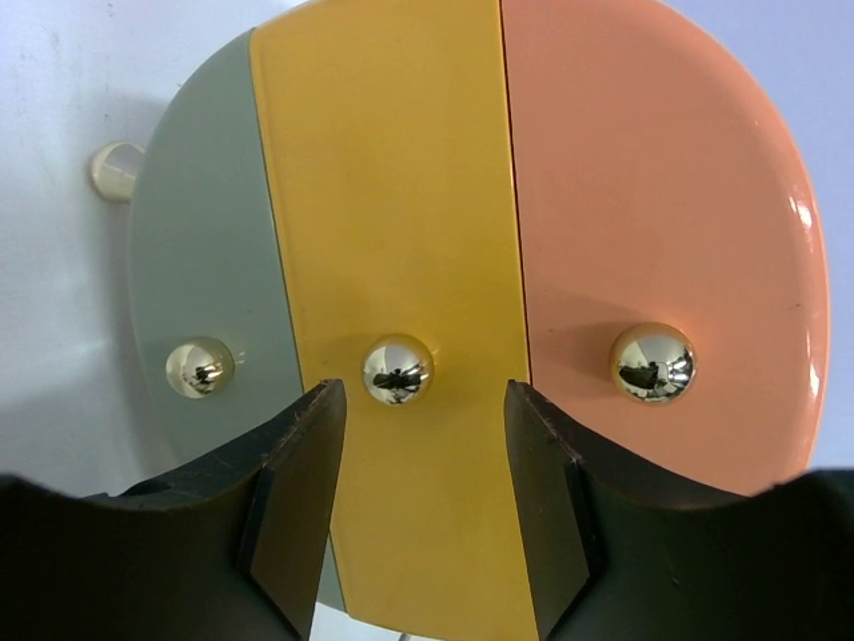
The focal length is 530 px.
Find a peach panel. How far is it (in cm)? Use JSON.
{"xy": [667, 200], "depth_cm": 13.8}
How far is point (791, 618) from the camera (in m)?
0.04
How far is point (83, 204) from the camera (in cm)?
20.9
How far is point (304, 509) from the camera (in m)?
0.11
